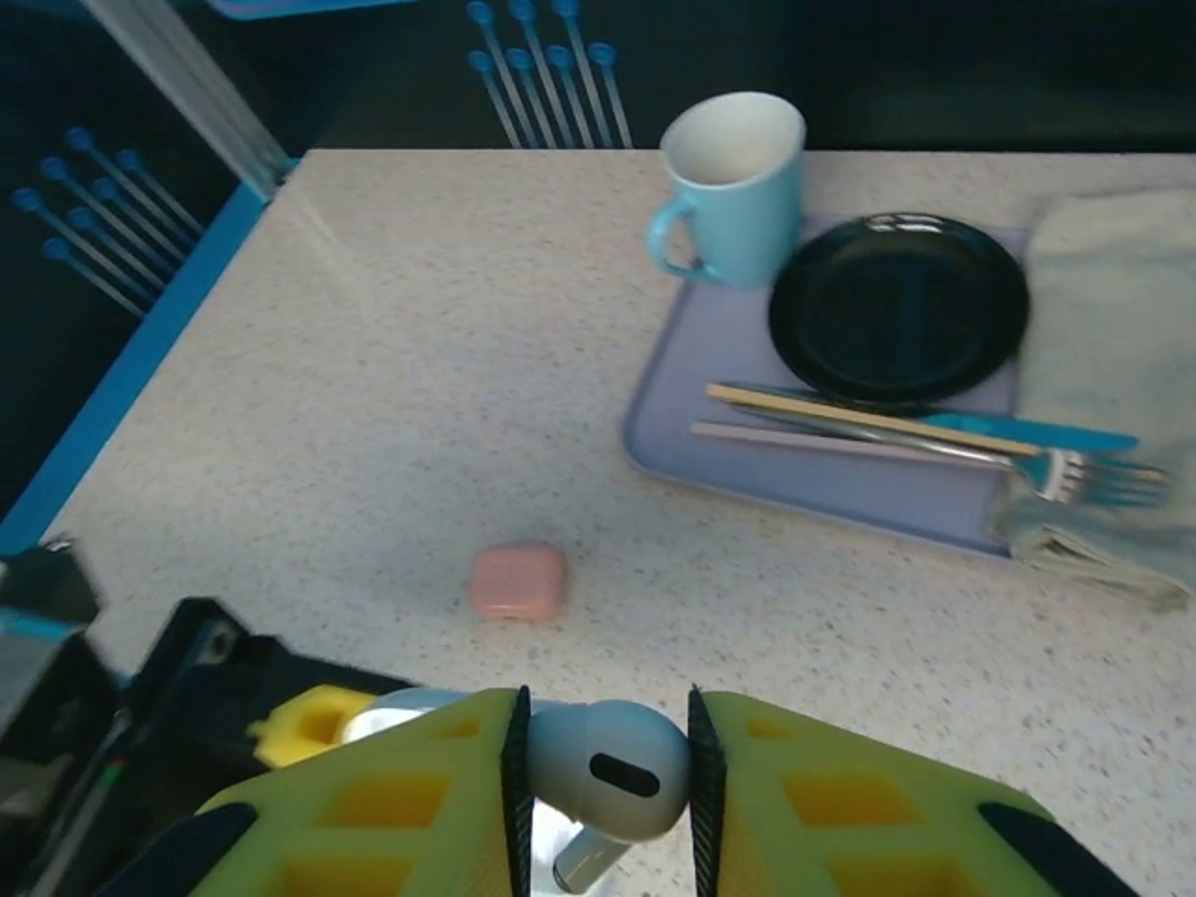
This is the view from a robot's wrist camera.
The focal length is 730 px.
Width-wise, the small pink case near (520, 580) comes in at 5.9 cm.
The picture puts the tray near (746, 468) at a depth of 44.0 cm.
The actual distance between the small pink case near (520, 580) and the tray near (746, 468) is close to 15.0 cm.
